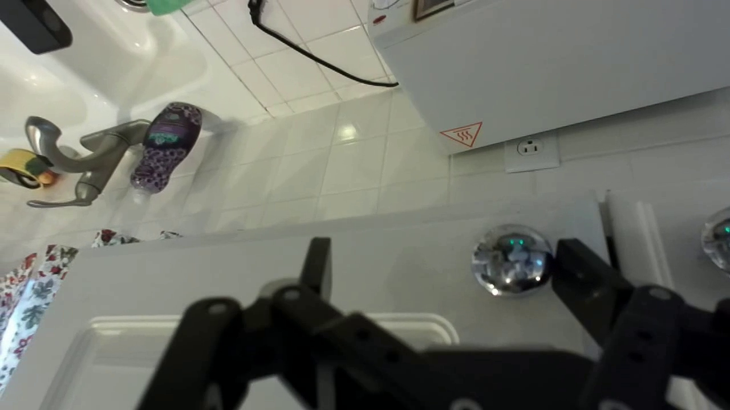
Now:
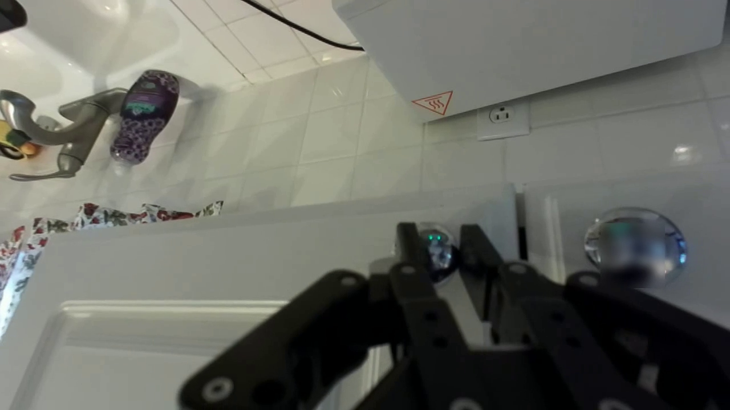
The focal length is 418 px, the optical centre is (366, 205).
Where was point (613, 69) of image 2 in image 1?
[646, 102]
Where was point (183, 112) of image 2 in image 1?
[204, 144]
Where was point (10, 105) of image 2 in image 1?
[37, 130]
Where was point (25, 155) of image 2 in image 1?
[41, 184]
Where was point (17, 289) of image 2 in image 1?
[23, 318]
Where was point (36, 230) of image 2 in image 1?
[49, 257]
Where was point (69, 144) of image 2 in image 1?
[89, 173]
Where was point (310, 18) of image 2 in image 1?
[336, 54]
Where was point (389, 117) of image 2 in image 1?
[413, 150]
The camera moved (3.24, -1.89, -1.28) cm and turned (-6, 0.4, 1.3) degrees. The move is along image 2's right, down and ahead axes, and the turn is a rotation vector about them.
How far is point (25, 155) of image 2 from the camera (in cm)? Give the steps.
Same point in image 1: (41, 184)
Lens distortion: small
Without the rotation = (41, 184) rotated by (6, -0.4, -1.3) degrees = (32, 147)
Shift in y = 147 - 155 = -8 px, too small to triangulate
Depth by eye: about 119.2 cm
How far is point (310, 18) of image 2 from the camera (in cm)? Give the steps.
Same point in image 1: (336, 54)
Lens distortion: small
Without the rotation = (336, 54) rotated by (6, -0.4, -1.3) degrees = (328, 3)
Shift in x = 328 - 310 = 18 px
Pixels from centre = 328 - 366 = -38 px
Depth = (focal length * move right - pixels from centre * move ahead) / shift = (418 * 3.24 - (-38) * (-1.28)) / 18 = (1354.32 - 48.64) / 18 = 1305.68 / 18 = 72.5 cm
